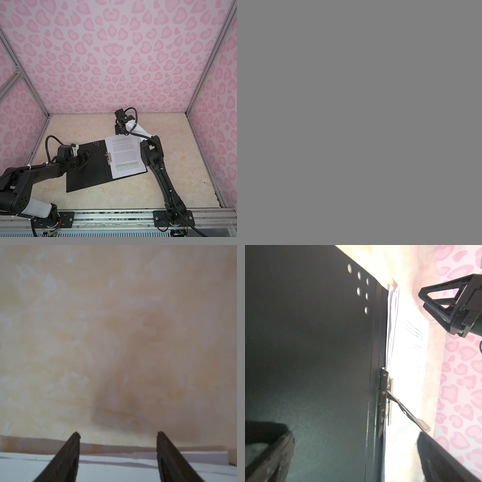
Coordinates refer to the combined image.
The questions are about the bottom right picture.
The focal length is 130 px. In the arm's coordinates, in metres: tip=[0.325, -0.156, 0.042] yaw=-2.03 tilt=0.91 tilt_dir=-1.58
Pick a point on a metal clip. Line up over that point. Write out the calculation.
Metal clip: pixel (384, 401)
Where the gripper would land: (322, 421)
Gap right in the image ≈ 0.104 m
Gap up in the image ≈ -0.012 m (measured parallel to the ground, though from here the point appears above the landing spot)
Image right, in the arm's axes = (cos(yaw), sin(yaw)) = (cos(-2.03), sin(-2.03)) = (-0.443, -0.896)
Image up, in the arm's axes = (-sin(yaw), cos(yaw)) = (0.896, -0.443)
Move = gap right * image right + gap up * image up = 0.104 * (-0.443, -0.896) + (-0.012) * (0.896, -0.443) = (-0.057, -0.088) m
New position = tip + move = (0.325, -0.156) + (-0.057, -0.088) = (0.268, -0.244) m
Length of the move = sqrt((-0.057)^2 + (-0.088)^2) = 0.105 m
Lined up before moving (within 0.02 m)? 0.105 >= 0.02, so no
